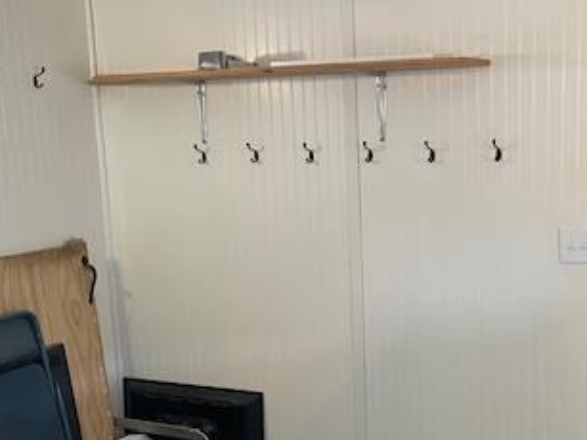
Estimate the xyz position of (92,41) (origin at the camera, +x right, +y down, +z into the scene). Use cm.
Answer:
(-86, -77, 419)

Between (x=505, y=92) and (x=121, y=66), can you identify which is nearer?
(x=505, y=92)

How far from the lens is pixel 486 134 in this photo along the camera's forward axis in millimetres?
3350

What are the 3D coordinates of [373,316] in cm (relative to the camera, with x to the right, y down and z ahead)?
(32, 38, 368)

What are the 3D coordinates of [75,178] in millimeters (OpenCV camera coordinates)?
(-926, -172, 4127)

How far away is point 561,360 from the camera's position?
3283 mm

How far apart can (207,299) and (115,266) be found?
0.51 meters

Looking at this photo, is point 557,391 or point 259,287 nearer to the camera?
point 557,391

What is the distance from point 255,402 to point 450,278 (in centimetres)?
106

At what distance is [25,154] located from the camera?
3.91 metres

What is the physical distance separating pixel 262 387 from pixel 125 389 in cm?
71

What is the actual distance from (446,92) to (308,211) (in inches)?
29.5

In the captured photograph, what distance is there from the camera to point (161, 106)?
409 cm

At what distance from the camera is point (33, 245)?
3944 millimetres

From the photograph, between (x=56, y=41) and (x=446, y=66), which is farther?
(x=56, y=41)

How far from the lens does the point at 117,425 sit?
4.21 metres

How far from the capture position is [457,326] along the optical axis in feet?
11.4

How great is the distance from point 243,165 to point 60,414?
124 cm

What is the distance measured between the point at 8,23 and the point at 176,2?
661 millimetres

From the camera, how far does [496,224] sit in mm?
3361

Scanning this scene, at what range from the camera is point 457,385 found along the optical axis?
11.5 feet
